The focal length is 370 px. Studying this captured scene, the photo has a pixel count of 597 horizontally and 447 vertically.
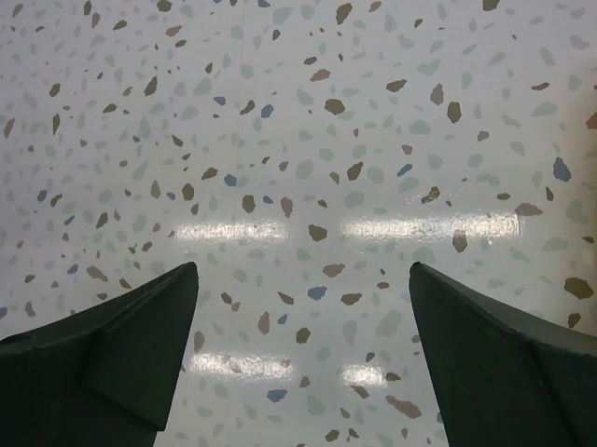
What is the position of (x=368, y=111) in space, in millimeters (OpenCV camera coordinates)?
(61, -115, 355)

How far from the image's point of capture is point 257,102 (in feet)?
1.26

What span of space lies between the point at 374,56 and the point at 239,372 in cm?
33.6

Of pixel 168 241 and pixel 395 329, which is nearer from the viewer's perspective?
pixel 395 329

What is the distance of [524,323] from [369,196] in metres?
0.26

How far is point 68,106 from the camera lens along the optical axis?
0.44 m

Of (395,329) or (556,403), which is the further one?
(395,329)

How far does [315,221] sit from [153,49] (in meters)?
0.28

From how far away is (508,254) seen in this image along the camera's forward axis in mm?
310

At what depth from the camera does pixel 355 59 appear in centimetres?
36.5

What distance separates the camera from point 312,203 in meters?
0.36

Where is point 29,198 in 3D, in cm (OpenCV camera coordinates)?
(-33.5, -3.7, 43.9)

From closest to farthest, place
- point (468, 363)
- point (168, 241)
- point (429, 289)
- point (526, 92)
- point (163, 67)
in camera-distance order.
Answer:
point (468, 363)
point (429, 289)
point (526, 92)
point (168, 241)
point (163, 67)

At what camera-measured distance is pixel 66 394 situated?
0.07 m

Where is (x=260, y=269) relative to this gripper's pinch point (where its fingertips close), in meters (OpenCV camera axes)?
(-0.043, 0.022, 0.210)

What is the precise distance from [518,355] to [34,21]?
2.093 ft

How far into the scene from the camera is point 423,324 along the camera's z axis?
0.438 ft

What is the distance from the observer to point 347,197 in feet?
1.15

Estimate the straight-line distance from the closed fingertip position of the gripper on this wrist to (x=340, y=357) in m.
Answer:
0.21

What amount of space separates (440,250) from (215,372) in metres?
0.24

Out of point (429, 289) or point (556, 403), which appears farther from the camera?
point (429, 289)

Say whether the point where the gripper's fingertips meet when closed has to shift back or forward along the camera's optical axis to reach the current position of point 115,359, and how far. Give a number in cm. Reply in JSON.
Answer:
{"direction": "back", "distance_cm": 6.3}

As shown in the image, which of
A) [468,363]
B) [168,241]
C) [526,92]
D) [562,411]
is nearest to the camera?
[562,411]

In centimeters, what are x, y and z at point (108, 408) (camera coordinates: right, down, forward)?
(-4.5, 4.1, 8.3)

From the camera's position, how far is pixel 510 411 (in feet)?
0.25

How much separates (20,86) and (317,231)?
17.24 inches

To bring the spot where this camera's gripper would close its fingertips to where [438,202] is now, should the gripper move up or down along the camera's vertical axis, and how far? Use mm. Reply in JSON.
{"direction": "up", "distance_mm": 42}
